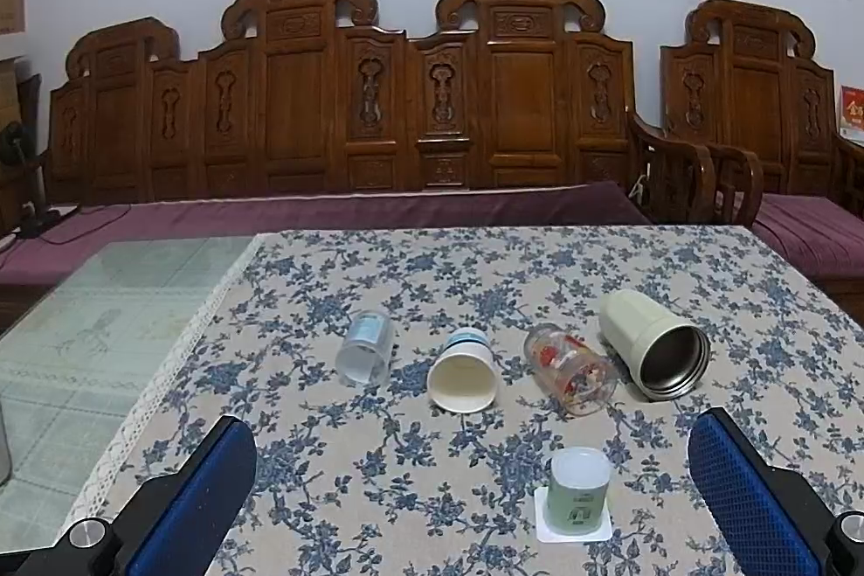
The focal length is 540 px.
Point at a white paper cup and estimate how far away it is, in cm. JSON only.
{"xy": [463, 379], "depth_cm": 53.6}
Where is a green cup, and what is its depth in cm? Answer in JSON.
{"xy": [579, 474], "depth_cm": 38.6}
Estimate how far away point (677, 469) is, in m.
0.456
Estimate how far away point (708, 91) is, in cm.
158.8
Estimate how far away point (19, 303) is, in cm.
108.5
